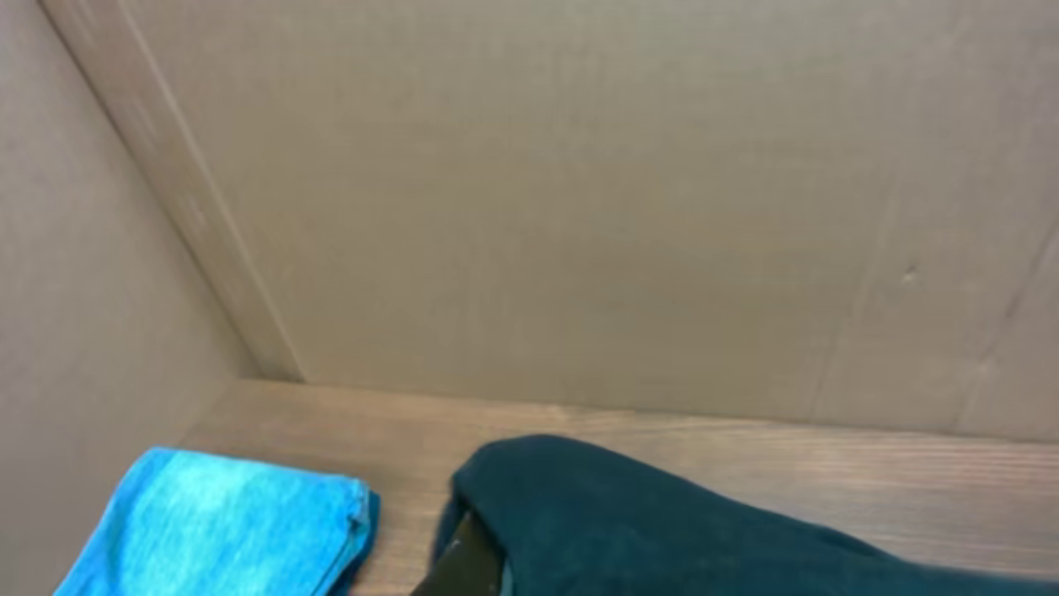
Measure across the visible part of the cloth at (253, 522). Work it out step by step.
Physical span ≈ 24.5 cm
Edge pixels: (100, 522), (374, 522)
Apparent span = 374 - 100 = 274 px
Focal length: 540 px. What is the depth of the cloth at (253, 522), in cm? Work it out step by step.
Depth = focal length · physical span / apparent span = 540 · 24.5 / 274 = 48.3 cm
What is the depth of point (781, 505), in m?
0.554
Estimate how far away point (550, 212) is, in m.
0.529
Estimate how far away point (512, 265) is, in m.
0.576
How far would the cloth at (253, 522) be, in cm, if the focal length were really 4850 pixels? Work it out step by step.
Depth = focal length · physical span / apparent span = 4850 · 24.5 / 274 = 433.7 cm
